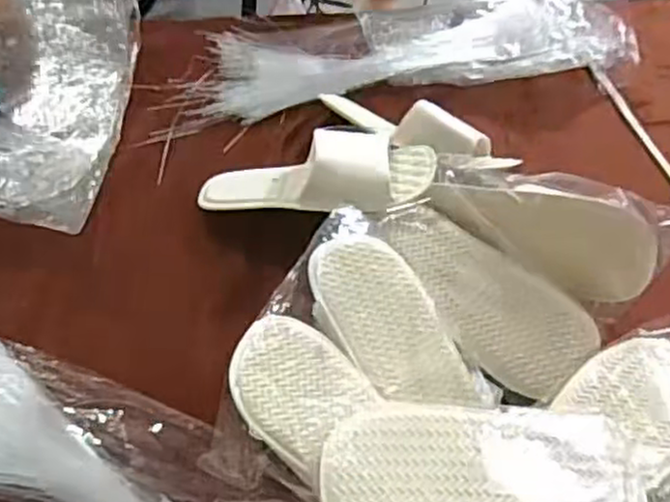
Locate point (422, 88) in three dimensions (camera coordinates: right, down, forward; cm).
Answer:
(10.2, -20.1, 90.5)

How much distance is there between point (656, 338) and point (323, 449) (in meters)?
0.325

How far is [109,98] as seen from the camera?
2.652ft

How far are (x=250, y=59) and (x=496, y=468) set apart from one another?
21.90 inches

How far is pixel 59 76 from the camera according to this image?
0.826 metres

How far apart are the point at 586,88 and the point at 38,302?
0.714 m

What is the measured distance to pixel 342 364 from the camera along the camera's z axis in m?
0.602

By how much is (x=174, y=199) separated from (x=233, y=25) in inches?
11.70

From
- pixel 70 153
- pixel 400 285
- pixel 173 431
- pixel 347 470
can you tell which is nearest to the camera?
pixel 347 470

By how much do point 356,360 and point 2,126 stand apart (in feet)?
1.542

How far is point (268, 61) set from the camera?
2.878ft

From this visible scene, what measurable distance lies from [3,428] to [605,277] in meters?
0.544

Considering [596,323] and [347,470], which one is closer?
[347,470]

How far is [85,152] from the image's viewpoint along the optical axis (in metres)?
0.733

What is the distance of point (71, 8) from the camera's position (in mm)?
879

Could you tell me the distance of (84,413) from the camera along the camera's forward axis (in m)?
0.574

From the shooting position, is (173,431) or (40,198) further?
(40,198)

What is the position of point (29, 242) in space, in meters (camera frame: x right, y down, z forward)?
(-0.304, -0.008, 0.688)

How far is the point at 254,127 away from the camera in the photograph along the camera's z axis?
32.79 inches

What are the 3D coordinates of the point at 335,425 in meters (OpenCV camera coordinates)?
(-0.003, 0.128, 0.550)

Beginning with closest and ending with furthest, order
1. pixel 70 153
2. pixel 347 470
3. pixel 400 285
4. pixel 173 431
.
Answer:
pixel 347 470
pixel 173 431
pixel 400 285
pixel 70 153

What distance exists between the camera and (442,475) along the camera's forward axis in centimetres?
53.9

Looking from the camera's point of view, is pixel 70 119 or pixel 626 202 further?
pixel 70 119
